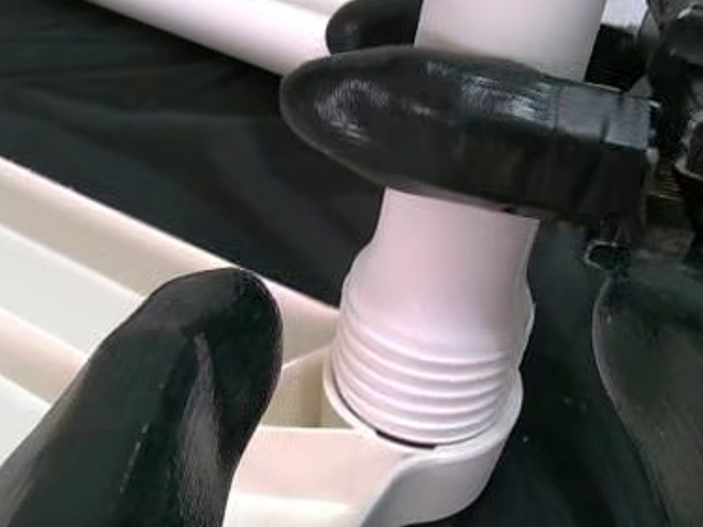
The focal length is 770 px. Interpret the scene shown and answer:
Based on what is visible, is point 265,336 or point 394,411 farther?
point 394,411

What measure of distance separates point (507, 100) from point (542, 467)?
0.537ft

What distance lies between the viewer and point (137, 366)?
0.07 m

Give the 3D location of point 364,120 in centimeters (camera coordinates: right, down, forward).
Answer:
(0.2, -2.6, 13.7)

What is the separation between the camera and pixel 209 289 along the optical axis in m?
0.09

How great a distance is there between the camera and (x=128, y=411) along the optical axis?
65 mm

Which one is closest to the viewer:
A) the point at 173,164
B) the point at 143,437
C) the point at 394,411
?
the point at 143,437

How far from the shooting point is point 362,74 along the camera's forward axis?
13.6cm

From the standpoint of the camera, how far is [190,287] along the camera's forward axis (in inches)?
3.65

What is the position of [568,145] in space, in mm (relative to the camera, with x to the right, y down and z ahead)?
(36, -20, 127)

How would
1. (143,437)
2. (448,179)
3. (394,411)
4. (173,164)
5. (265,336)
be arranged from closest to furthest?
1. (143,437)
2. (265,336)
3. (448,179)
4. (394,411)
5. (173,164)

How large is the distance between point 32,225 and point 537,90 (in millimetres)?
239

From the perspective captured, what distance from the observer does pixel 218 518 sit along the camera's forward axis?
8.3 centimetres

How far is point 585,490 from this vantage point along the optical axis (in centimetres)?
25.1

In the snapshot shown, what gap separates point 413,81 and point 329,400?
12.6 centimetres

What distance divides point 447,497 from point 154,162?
21.2 cm

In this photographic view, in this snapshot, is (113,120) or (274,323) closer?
(274,323)

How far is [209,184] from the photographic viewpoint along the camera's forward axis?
350 mm

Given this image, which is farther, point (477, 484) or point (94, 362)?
point (477, 484)

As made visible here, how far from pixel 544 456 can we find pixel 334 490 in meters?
0.08

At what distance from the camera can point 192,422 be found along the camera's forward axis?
0.07m

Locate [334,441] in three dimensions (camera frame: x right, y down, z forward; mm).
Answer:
(-5, 51, 223)
